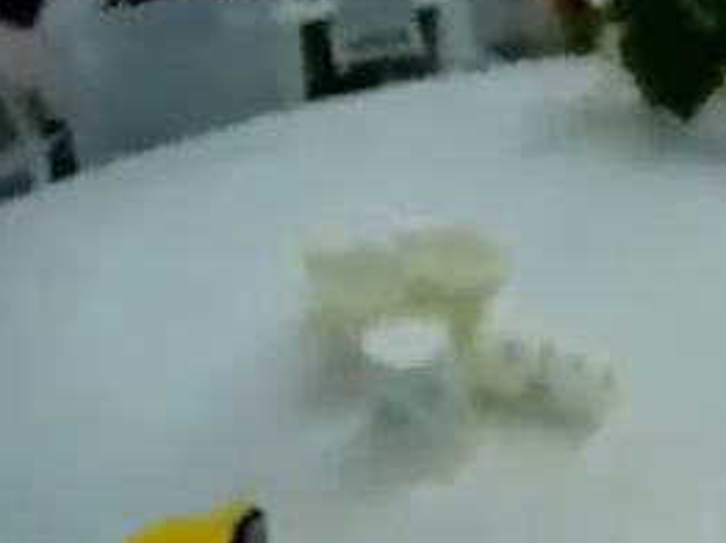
From where the picture was taken, pixel 259,137 is about 1007 mm away.
The distance from the camera to the round white table @ 189,416 is 426 mm.
Pixel 264,81 has a depth from the camera of 1111 mm.
Comparing pixel 175,486 with pixel 325,12, the nearer to the camera is pixel 175,486.
